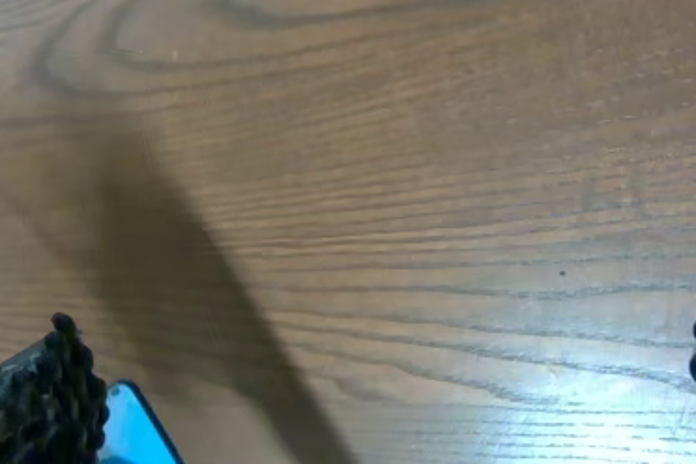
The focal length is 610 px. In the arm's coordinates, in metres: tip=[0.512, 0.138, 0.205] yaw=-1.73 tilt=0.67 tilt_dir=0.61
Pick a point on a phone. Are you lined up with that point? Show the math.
Phone: at (139, 453)
Going straight down, the gripper lands at: (597, 234)
Offset right in the picture ≈ -0.208 m
Offset up in the picture ≈ -0.116 m
Picture right, in the arm's axes = (cos(yaw), sin(yaw)) = (cos(-1.73), sin(-1.73)) = (-0.159, -0.987)
Picture up, in the arm's axes = (-sin(yaw), cos(yaw)) = (0.987, -0.159)
Move = offset right × picture right + offset up × picture up = -0.208 × (-0.159, -0.987) + (-0.116) × (0.987, -0.159) = (-0.081, 0.224) m
Goal = tip + move = (0.512, 0.138) + (-0.081, 0.224) = (0.431, 0.362) m
Distance to move = √((-0.081)² + 0.224²) = 0.238 m
Lined up (within 0.02 m)? 0.238 ≥ 0.02, so no
